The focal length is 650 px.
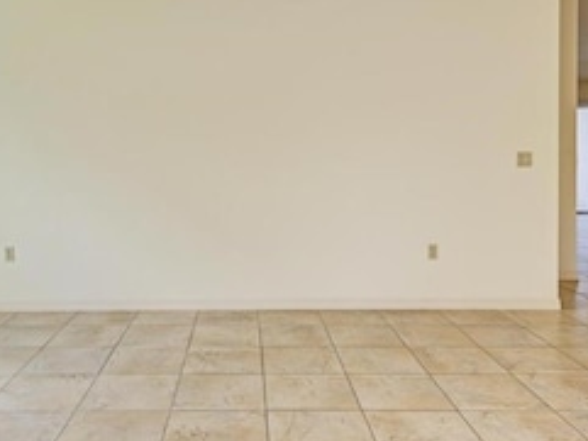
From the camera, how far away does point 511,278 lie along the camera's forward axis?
4.91m

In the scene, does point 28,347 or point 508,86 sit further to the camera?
point 508,86

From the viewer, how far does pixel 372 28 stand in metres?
4.61

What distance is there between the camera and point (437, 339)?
421cm

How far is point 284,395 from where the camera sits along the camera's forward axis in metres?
3.28

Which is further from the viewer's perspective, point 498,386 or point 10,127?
point 10,127

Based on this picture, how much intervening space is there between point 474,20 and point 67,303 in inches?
141

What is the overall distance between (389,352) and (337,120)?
5.47ft

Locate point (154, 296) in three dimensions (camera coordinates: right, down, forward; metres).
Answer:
(-1.02, 0.52, 4.73)

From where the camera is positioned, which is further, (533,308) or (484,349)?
(533,308)

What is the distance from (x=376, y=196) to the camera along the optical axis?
4.77 metres

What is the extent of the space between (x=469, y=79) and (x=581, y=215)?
8.44 meters

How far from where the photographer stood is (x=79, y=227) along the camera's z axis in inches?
182

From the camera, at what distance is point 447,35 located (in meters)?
4.65

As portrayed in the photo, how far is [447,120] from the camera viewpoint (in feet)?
15.5

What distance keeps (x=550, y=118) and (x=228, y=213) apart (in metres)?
2.41

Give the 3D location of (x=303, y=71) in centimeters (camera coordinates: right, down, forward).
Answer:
(6, -109, 462)

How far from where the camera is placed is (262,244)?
15.6 feet

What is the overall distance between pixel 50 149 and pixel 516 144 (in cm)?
336

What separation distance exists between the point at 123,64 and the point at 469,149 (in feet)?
8.44

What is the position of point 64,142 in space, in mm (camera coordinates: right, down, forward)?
(-1662, -574, 4529)
